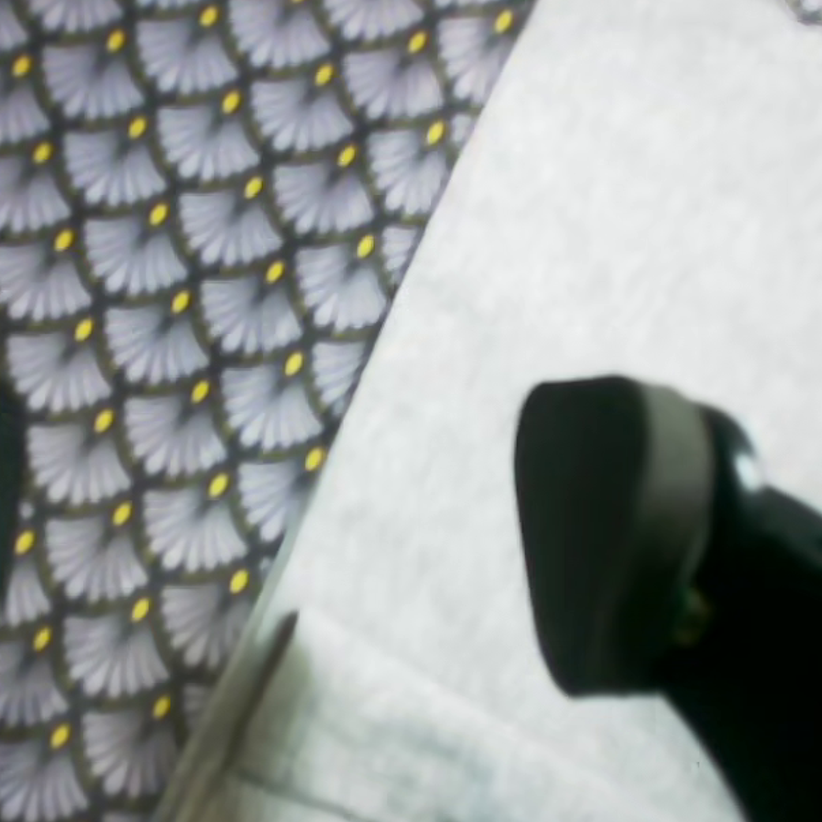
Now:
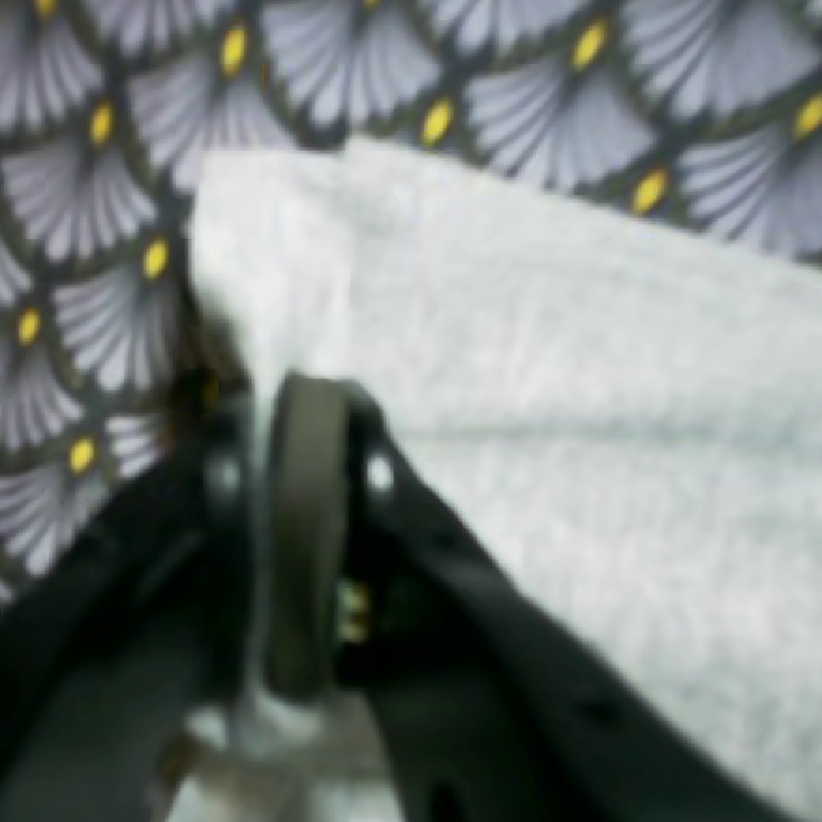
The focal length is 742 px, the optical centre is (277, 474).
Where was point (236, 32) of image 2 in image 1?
[219, 475]
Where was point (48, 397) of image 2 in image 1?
[45, 689]
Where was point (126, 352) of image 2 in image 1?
[107, 667]
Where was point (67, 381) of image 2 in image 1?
[61, 680]
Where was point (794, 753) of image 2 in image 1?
out of view
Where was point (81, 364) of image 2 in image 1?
[73, 670]
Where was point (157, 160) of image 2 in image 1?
[153, 544]
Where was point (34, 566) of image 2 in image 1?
[8, 811]
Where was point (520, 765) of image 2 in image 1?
on the gripper
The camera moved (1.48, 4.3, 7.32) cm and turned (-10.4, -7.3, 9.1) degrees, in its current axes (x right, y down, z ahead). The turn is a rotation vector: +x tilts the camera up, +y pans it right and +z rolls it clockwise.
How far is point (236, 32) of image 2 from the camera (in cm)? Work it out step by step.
Same point in image 1: (219, 475)
Lens distortion: small
Without the rotation = (219, 475) rotated by (10.4, 7.3, -9.1) degrees = (303, 341)
Disparity in y = 341 − 32 = 309 px
Pixels from centre = 341 − 474 = -133 px
Depth = (focal length × move down − pixels from centre × move ahead) / disparity = (742 × 4.3 − (-133) × 7.32) / 309 = (3190.6 − (-973.56)) / 309 = 4164.16 / 309 = 13.5 cm
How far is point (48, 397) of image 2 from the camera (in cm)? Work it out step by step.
Same point in image 1: (45, 689)
Lens distortion: small
Without the rotation = (45, 689) rotated by (10.4, 7.3, -9.1) degrees = (176, 569)
Disparity in y = 569 − 397 = 172 px
Pixels from centre = 569 − 474 = 95 px
Depth = (focal length × move down − pixels from centre × move ahead) / disparity = (742 × 4.3 − 95 × 7.32) / 172 = (3190.6 − 695.4) / 172 = 2495.2 / 172 = 14.5 cm
